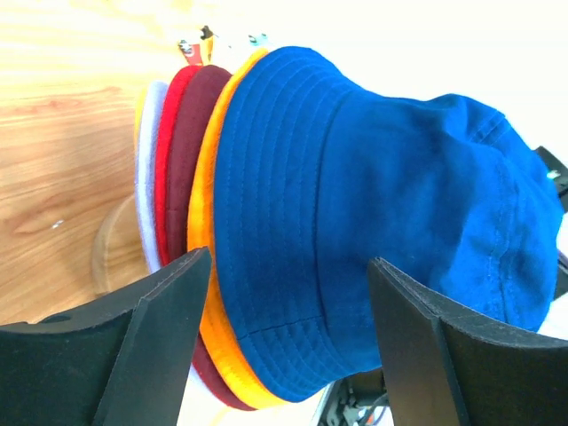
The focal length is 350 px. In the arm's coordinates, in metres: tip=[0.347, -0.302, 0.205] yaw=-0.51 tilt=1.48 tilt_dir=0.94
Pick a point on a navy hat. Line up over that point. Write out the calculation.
Navy hat: pixel (338, 175)
Going straight down, the gripper lands at: (252, 269)
Gap right in the image ≈ 0.005 m
Gap up in the image ≈ 0.037 m
Image right, in the arm's axes = (cos(yaw), sin(yaw)) = (cos(-0.51), sin(-0.51)) = (0.873, -0.488)
Image up, in the arm's axes = (-sin(yaw), cos(yaw)) = (0.488, 0.873)
Move = gap right · image right + gap up · image up = 0.005 · (0.873, -0.488) + 0.037 · (0.488, 0.873) = (0.022, 0.030) m
Goal = tip + move = (0.347, -0.302) + (0.022, 0.030) = (0.369, -0.272) m
Length of the move = √(0.022² + 0.030²) = 0.037 m
Lined up already (within 0.02 m)? 0.037 ≥ 0.02, so no
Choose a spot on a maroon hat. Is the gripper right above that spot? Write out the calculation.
Maroon hat: pixel (201, 92)
Going straight down, the gripper lands at: (252, 269)
Gap right in the image ≈ -0.039 m
Gap up in the image ≈ 0.090 m
Image right, in the arm's axes = (cos(yaw), sin(yaw)) = (cos(-0.51), sin(-0.51)) = (0.873, -0.488)
Image up, in the arm's axes = (-sin(yaw), cos(yaw)) = (0.488, 0.873)
Move = gap right · image right + gap up · image up = -0.039 · (0.873, -0.488) + 0.090 · (0.488, 0.873) = (0.010, 0.098) m
Goal = tip + move = (0.347, -0.302) + (0.010, 0.098) = (0.357, -0.204) m
Length of the move = √(0.010² + 0.098²) = 0.099 m
Lined up (within 0.02 m)? 0.099 ≥ 0.02, so no
